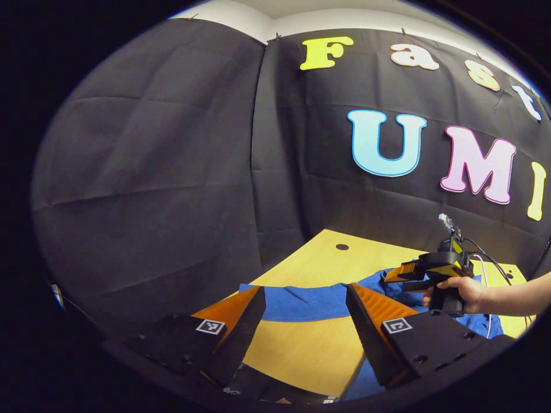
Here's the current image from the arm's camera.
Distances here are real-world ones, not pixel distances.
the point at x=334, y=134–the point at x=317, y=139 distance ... 9.1 centimetres
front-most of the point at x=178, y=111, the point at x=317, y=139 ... the point at x=178, y=111
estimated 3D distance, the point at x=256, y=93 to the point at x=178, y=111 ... 43.7 centimetres
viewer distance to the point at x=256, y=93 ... 78.4 centimetres
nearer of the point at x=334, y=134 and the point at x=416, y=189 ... the point at x=416, y=189
